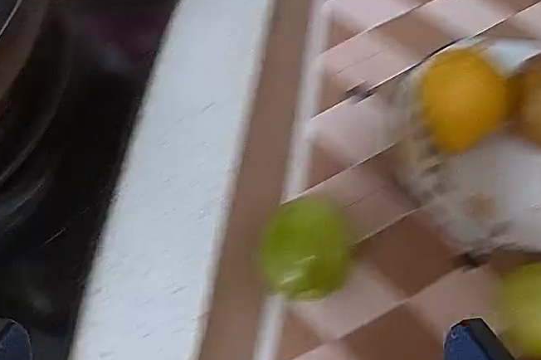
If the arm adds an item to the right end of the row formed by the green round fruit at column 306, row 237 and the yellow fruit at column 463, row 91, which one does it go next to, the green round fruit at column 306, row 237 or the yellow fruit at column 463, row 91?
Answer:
the yellow fruit
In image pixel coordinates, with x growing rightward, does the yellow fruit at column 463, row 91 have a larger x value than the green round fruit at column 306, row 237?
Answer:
yes
